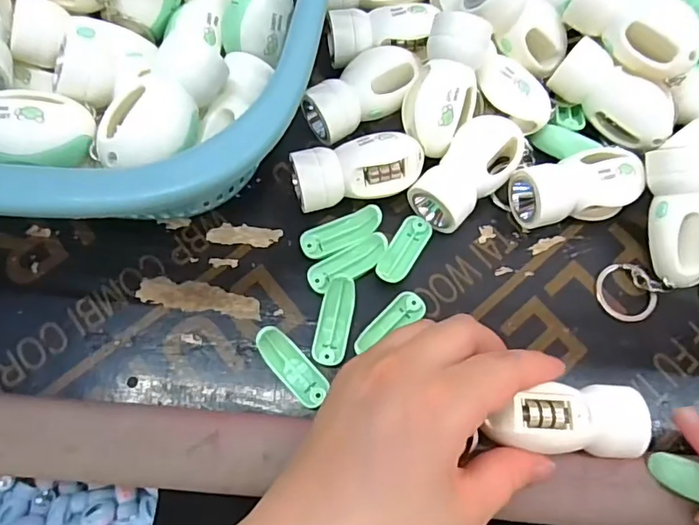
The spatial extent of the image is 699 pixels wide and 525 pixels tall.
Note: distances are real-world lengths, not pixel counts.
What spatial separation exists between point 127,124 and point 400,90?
0.435 ft

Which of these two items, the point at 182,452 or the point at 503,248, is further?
the point at 503,248

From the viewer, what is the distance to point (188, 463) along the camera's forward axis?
21.8 cm

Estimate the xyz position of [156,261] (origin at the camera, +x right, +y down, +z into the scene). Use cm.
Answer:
(-9.6, -0.1, 25.9)

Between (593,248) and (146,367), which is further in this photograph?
(593,248)

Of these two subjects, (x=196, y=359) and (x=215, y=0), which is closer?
(x=196, y=359)

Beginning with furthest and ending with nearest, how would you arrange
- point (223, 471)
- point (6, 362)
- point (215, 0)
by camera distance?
point (215, 0) > point (6, 362) > point (223, 471)

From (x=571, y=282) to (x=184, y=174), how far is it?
0.635 ft

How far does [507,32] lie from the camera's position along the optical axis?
10.70 inches

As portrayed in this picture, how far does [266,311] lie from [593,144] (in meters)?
0.190

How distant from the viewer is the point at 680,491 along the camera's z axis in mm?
216

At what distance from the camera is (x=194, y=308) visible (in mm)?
252

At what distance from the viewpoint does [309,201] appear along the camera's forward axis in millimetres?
251

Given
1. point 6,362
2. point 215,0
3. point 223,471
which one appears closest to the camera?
point 223,471

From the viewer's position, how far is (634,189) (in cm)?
25.4

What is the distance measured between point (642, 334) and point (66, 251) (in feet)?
0.939

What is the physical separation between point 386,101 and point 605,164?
11.2 centimetres

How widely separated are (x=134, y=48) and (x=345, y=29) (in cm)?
10.5

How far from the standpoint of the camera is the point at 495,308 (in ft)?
0.846

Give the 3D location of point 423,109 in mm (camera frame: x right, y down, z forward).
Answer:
(36, -74, 253)

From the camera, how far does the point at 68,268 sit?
0.835 ft

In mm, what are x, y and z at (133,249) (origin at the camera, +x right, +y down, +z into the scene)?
(-107, -6, 260)

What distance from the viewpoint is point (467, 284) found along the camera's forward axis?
262mm
